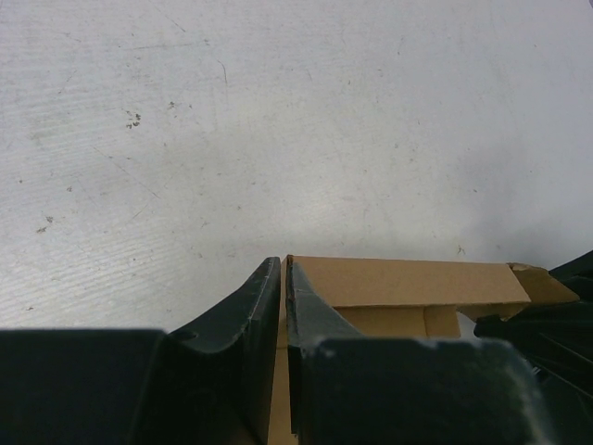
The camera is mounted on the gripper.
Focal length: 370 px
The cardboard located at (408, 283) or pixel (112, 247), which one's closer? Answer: the cardboard located at (408, 283)
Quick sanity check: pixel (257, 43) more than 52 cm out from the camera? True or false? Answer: false
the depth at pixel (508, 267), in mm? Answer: approximately 196 mm
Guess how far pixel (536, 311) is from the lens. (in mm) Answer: approximately 220 mm
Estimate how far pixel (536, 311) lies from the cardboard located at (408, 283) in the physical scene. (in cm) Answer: approximately 11.1 cm
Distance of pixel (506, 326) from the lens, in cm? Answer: approximately 23.0 cm
